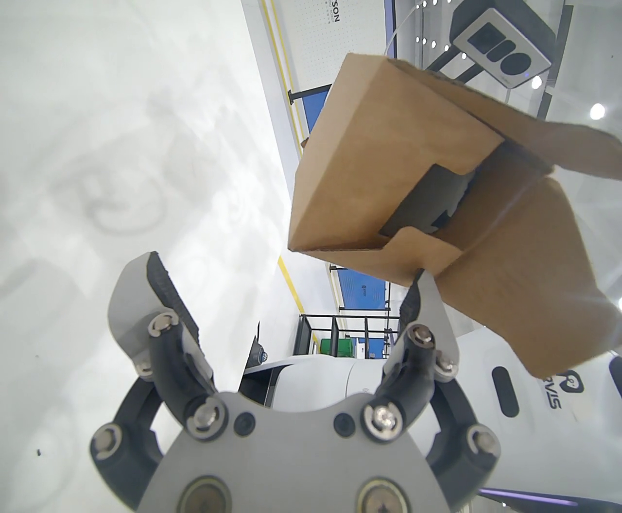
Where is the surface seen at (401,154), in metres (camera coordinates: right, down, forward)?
(0.038, -0.039, 0.083)

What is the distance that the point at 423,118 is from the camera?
0.073m

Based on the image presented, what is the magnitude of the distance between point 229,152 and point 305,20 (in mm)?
2779

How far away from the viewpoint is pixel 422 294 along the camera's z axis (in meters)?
0.103

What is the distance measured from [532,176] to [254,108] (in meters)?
0.501

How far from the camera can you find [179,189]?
0.266 metres

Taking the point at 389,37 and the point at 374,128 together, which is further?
the point at 389,37

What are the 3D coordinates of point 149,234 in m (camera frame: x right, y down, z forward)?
(-0.145, -0.026, 0.226)

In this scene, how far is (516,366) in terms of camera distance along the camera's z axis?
1.031 feet

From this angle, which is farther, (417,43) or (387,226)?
(417,43)

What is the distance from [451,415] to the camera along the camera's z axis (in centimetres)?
6.9

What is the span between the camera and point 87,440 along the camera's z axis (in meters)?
0.157

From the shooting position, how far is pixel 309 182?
10.4cm

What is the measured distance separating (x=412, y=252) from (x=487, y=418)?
366 millimetres

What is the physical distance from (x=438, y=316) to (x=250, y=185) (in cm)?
41.4

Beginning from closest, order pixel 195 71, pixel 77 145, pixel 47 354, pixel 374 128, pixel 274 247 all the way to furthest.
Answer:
pixel 374 128 → pixel 47 354 → pixel 77 145 → pixel 195 71 → pixel 274 247

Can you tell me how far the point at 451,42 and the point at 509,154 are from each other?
0.116 metres

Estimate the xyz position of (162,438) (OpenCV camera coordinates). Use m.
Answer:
(-0.138, 0.182, 0.226)

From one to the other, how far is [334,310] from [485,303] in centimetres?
417.7

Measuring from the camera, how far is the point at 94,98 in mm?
173

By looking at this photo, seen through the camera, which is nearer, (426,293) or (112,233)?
(426,293)

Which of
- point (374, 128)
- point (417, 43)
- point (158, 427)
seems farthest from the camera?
point (417, 43)

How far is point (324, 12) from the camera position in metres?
2.027
